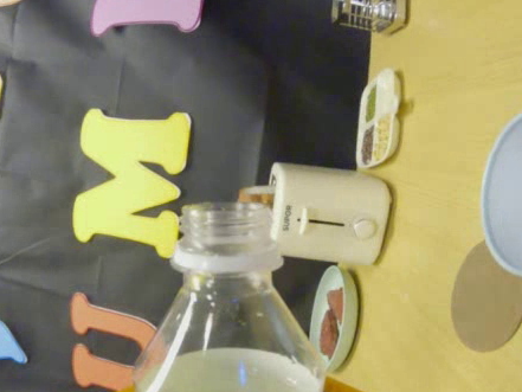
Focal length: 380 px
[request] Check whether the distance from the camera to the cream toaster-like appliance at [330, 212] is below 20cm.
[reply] no
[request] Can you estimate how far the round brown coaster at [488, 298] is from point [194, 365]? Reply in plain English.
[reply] ~29.3cm
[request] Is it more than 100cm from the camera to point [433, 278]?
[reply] no
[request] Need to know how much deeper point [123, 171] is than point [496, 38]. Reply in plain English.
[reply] It's 52.9cm deeper.
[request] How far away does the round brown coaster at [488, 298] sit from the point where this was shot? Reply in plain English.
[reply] The round brown coaster at [488, 298] sits about 28.3cm away.
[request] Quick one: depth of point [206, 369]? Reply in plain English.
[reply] Somewhere near 9.6cm.
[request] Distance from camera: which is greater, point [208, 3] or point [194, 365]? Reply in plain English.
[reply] The more distant is point [208, 3].
